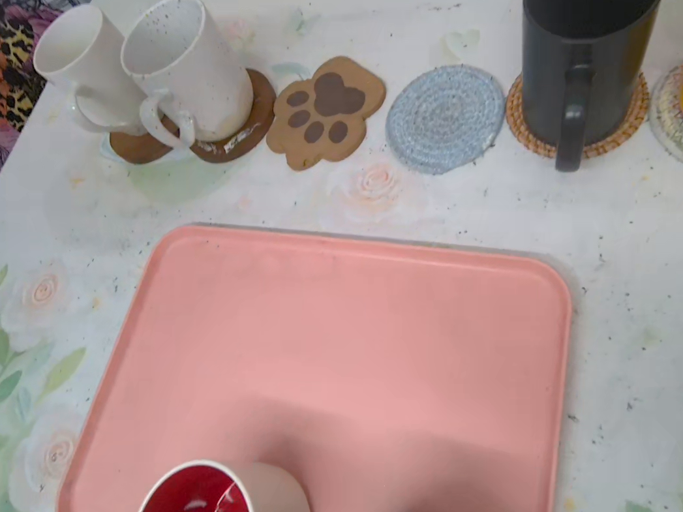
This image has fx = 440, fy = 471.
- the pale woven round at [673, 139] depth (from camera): 31.4 cm
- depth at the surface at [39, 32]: 73.6 cm
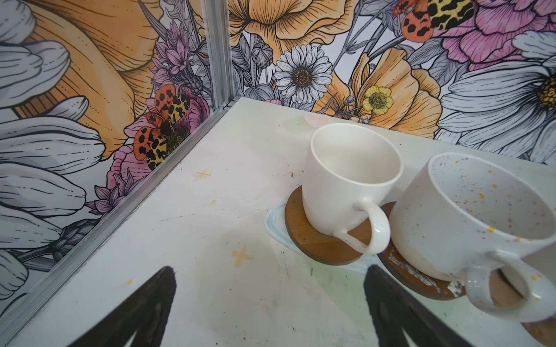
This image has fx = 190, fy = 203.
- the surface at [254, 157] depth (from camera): 33.2 cm
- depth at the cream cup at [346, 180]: 14.9 cm
